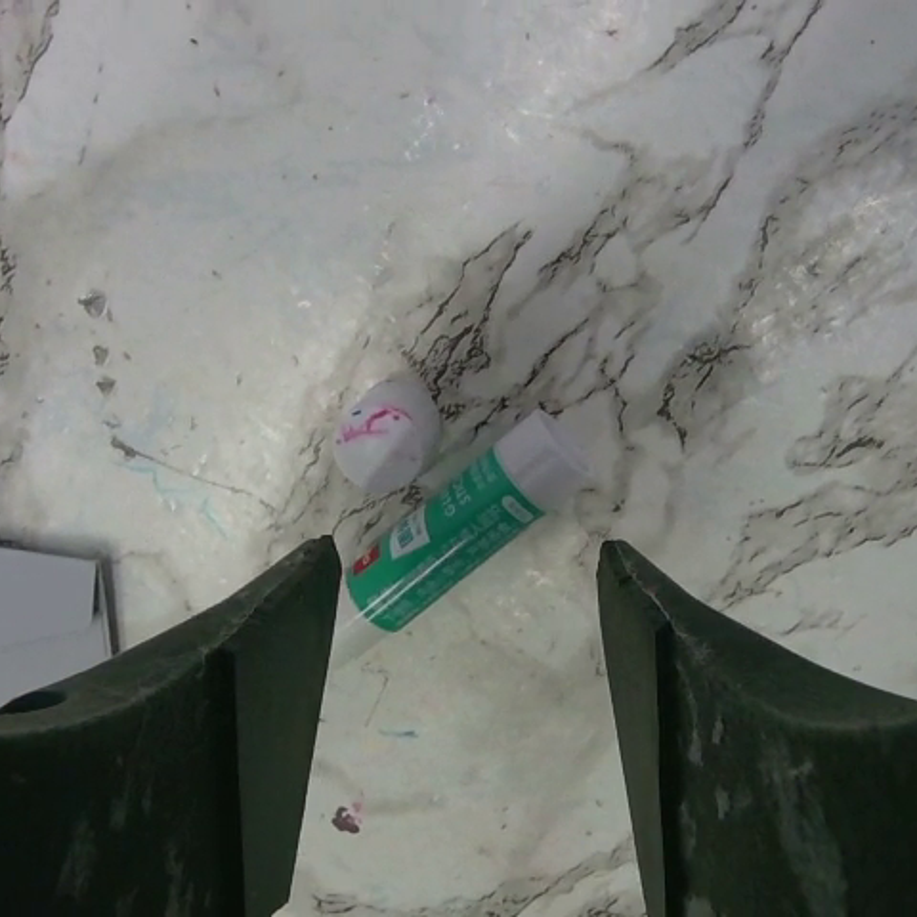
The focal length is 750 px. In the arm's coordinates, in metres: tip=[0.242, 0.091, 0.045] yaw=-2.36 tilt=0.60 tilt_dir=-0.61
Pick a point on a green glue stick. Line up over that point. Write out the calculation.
Green glue stick: at (533, 469)
Where the gripper would land: (476, 534)
Gap right in the picture ≈ 0.013 m
Gap up in the picture ≈ 0.016 m
Picture right, in the arm's axes = (cos(yaw), sin(yaw)) = (cos(-2.36), sin(-2.36)) = (-0.710, -0.704)
Picture up, in the arm's axes = (-sin(yaw), cos(yaw)) = (0.704, -0.710)
Move = gap right × picture right + gap up × picture up = 0.013 × (-0.710, -0.704) + 0.016 × (0.704, -0.710) = (0.002, -0.021) m
New position = tip + move = (0.242, 0.091) + (0.002, -0.021) = (0.244, 0.070) m
Length of the move = √(0.002² + (-0.021)²) = 0.021 m
Lined up before moving (within 0.02 m)? 0.021 ≥ 0.02, so no
